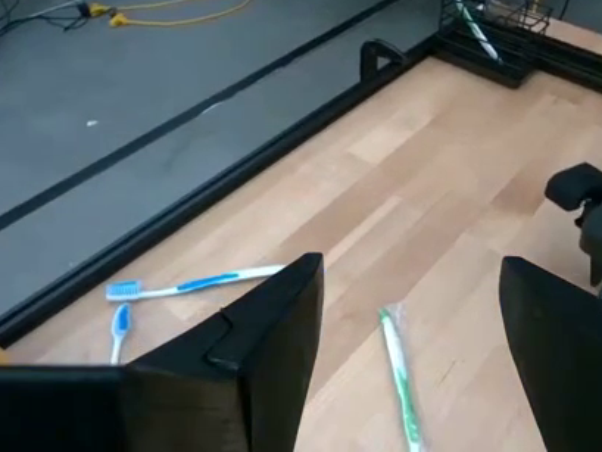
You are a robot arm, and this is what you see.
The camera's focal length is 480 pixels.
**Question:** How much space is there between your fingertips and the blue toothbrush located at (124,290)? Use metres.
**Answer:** 0.432

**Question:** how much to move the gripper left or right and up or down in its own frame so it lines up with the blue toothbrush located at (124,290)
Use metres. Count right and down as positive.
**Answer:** (-0.245, 0.191)

